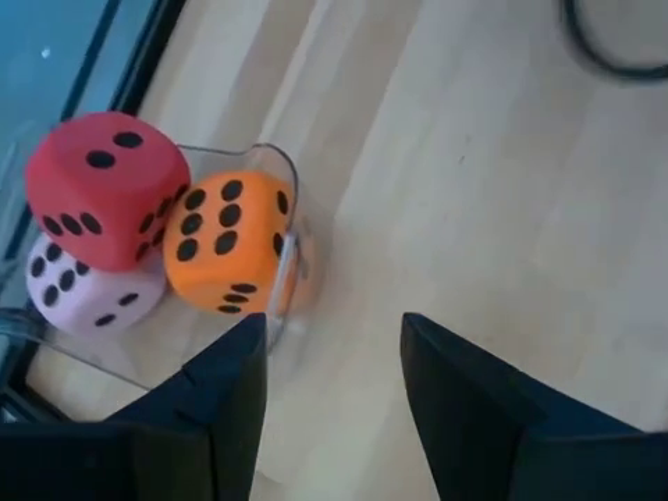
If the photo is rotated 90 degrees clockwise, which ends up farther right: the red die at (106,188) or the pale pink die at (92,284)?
The red die
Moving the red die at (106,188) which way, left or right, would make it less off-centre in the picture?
Right
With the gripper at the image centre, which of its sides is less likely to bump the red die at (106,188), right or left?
Right
